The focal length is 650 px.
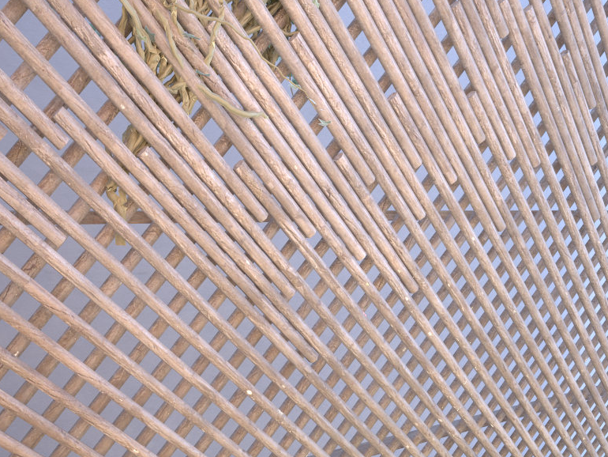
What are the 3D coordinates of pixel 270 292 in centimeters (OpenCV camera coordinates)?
(-9, 17, 182)

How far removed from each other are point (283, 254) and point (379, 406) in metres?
0.59

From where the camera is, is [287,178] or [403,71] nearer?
[287,178]

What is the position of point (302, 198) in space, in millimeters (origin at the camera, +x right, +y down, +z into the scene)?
(-5, -69, 1864)

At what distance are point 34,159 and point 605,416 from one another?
265cm

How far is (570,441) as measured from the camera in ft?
8.81

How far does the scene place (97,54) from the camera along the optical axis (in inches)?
62.2

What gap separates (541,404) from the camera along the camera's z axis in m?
2.57

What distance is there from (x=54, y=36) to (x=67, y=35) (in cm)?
3

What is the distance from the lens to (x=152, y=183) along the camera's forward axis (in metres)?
1.64

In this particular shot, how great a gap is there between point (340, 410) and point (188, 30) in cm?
105

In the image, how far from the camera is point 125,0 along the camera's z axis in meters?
1.58

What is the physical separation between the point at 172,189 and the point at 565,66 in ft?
4.73

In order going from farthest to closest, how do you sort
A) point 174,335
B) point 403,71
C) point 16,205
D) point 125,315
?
point 174,335, point 403,71, point 125,315, point 16,205

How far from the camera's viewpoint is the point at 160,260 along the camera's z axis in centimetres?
165

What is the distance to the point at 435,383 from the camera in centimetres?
221

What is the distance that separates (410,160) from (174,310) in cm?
83

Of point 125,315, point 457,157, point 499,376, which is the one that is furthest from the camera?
point 499,376

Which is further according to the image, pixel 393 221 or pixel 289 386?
pixel 393 221

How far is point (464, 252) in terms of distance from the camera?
3.90 m

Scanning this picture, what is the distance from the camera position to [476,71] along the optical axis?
2.18 m

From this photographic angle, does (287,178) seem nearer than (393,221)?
Yes

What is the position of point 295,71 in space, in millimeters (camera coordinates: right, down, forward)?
(-18, -356, 1845)
